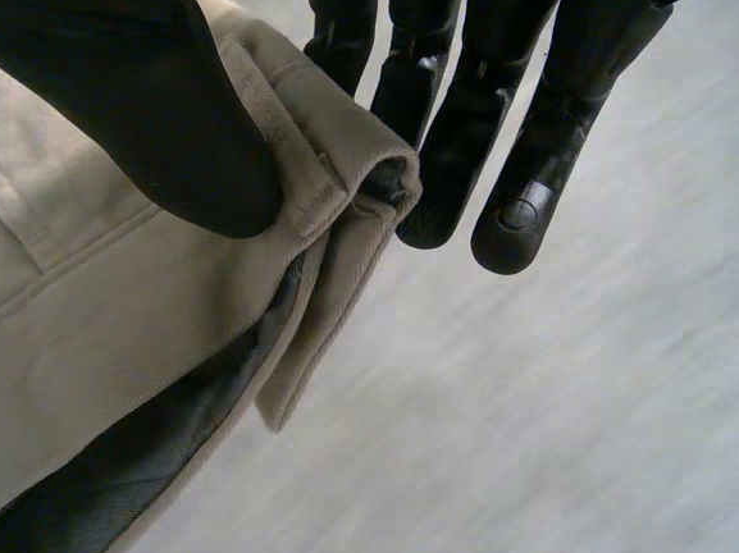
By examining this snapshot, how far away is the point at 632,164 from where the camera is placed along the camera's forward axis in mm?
678

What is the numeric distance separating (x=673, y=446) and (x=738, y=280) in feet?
0.768

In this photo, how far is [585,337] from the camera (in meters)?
0.608

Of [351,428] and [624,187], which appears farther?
[624,187]

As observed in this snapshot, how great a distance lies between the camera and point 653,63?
72.8 cm

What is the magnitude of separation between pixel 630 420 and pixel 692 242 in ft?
0.821

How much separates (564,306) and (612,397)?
115 millimetres

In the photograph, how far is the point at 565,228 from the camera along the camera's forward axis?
65.0cm

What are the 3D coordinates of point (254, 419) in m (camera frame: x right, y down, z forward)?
(-0.122, 0.151, 0.535)

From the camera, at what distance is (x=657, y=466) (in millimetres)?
569

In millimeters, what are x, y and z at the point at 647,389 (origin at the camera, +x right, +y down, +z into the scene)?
(320, 131, 595)

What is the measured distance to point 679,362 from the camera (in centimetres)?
61.0

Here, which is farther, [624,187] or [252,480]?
[624,187]

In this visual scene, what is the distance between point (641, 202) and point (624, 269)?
0.098 m

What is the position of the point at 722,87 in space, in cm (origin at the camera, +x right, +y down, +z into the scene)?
(50.6, -27.1, 72.7)

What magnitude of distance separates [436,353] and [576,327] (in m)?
0.176

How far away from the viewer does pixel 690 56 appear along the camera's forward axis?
2.418ft

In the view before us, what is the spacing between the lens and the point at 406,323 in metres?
0.589

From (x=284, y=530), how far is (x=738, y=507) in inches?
19.14

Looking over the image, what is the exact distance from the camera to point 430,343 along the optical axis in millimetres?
585
